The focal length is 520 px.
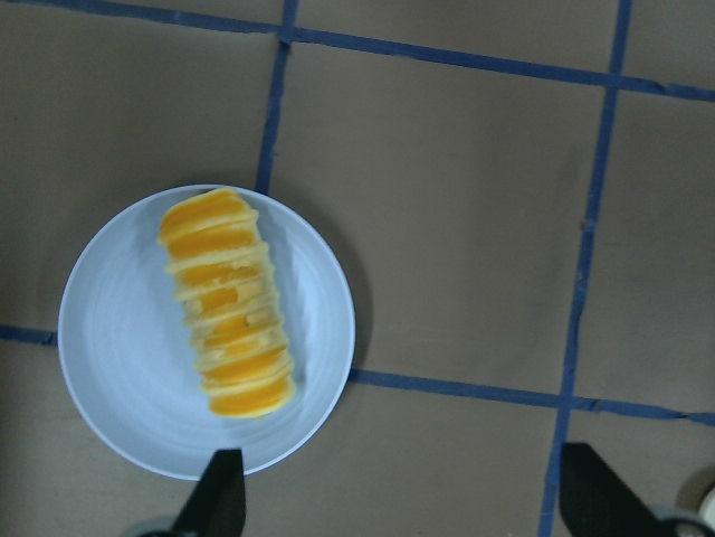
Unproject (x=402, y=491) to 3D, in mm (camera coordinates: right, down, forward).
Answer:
(32, 166, 387)

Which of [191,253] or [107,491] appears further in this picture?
[107,491]

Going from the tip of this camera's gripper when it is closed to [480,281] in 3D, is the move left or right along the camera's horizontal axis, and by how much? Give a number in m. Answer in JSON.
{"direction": "right", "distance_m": 0.078}

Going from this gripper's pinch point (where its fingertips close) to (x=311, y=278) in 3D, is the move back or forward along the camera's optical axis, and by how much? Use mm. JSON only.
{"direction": "forward", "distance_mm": 214}

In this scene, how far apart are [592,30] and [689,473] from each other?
341 mm

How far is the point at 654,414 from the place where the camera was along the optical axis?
39.1 centimetres

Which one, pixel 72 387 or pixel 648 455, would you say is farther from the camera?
pixel 648 455

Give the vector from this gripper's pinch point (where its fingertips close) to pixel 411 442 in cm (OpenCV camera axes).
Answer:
(2.7, 7.2, 22.7)

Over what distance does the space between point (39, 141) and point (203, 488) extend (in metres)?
0.350

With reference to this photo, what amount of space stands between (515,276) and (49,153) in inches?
13.86

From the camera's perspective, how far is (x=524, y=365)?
0.387 metres

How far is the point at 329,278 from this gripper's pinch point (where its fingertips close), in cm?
21.5

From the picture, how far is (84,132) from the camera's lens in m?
0.376

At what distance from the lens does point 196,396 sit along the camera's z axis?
1.243 feet

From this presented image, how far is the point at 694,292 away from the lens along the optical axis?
1.280ft

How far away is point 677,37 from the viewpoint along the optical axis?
386 mm

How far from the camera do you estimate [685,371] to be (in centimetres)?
39.1

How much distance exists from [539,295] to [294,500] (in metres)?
0.237

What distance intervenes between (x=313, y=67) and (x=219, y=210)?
0.130 m

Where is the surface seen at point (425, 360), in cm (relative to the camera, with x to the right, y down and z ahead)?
(4.8, 6.8, 38.6)

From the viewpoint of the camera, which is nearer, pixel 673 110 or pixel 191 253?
pixel 191 253

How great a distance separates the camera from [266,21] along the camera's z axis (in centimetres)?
37.7

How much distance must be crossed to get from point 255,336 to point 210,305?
0.112 ft

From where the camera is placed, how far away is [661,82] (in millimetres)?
386

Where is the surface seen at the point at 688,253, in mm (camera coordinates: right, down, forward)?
(247, -11, 389)
